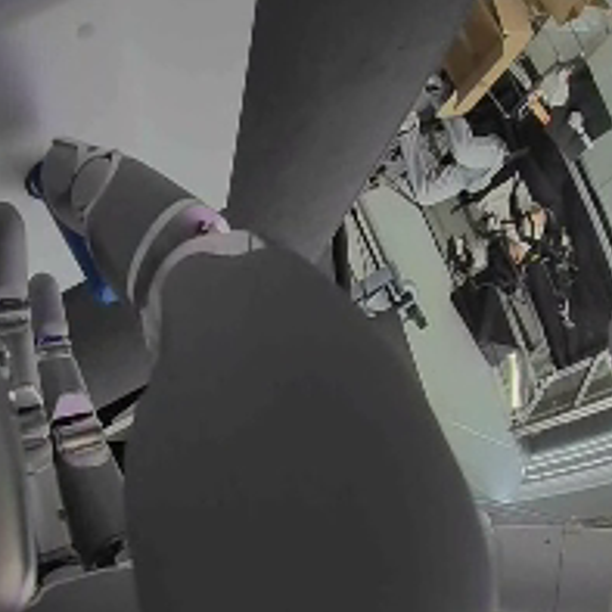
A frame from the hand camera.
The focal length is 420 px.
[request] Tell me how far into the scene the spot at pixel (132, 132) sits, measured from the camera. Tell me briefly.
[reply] About 0.14 m.
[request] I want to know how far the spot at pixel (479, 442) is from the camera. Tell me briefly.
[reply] 3.24 m, roughly.
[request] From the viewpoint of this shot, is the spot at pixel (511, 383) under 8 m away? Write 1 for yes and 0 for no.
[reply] 1
